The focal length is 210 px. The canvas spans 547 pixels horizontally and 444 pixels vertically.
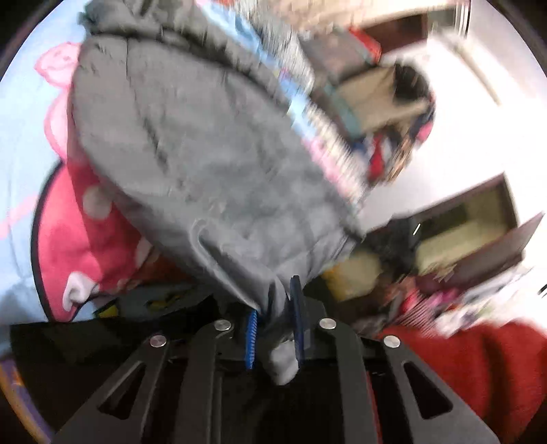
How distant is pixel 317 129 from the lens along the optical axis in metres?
0.718

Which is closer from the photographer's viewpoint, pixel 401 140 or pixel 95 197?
pixel 95 197

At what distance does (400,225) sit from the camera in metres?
0.381

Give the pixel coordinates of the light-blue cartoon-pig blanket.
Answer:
(20, 136)

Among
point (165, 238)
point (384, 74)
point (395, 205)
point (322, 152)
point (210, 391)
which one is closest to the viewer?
point (210, 391)

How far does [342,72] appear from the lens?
3.280 feet

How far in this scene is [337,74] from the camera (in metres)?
1.015

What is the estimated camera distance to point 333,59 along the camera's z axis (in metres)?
1.011

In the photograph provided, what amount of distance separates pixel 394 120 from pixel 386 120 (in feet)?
0.161

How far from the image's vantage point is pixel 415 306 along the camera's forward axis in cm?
40.0

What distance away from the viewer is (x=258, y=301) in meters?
0.093

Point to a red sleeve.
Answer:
(479, 368)

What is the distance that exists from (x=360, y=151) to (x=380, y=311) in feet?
2.837

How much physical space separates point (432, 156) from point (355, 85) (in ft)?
3.013

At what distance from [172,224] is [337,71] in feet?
4.786

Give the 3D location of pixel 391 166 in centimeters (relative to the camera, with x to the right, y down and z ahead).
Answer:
(61.0, -34.2, 93.0)

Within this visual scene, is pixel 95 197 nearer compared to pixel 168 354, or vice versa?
pixel 168 354

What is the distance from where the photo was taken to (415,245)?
1.138 ft

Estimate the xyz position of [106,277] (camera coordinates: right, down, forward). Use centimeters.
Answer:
(-9.8, 2.7, 9.2)
